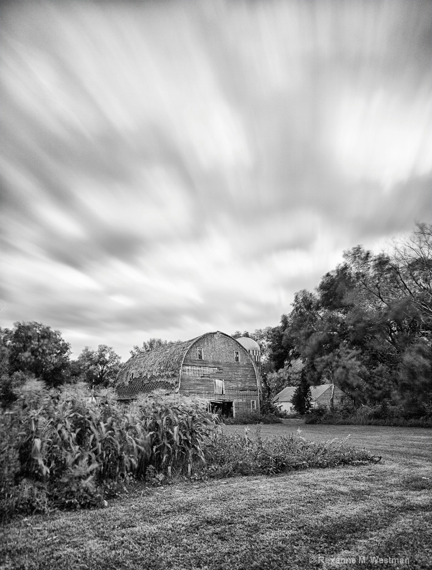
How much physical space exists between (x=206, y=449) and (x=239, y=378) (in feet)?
79.8

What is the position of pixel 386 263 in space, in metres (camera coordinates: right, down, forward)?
(11.11, -1.40, 25.20)

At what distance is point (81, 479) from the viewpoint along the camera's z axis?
5.16m

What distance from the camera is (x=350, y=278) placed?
27281 millimetres

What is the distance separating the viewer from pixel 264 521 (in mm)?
4258

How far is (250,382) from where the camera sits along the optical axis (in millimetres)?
31828

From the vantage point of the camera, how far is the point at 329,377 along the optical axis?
26719mm

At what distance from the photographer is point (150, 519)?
14.4 feet

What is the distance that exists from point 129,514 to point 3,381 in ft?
7.40

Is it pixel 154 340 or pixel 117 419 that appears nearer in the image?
pixel 117 419

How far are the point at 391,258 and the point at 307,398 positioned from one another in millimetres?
14697

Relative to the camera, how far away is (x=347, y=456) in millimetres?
7969

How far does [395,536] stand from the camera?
3.85 metres

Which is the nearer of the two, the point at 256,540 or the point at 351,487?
the point at 256,540

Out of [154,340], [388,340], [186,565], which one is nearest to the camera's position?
[186,565]

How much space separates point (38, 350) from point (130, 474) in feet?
22.1

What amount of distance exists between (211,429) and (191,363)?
21.4m

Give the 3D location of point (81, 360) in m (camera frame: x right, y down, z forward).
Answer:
(-15.75, 8.90, 45.22)

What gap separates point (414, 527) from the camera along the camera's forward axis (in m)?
4.08

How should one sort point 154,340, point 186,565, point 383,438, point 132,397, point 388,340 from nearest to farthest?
point 186,565
point 383,438
point 388,340
point 132,397
point 154,340

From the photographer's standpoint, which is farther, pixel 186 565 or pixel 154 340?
pixel 154 340

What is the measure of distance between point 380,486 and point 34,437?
508cm

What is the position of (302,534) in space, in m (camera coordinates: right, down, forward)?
(0.88, 2.53, 3.92)
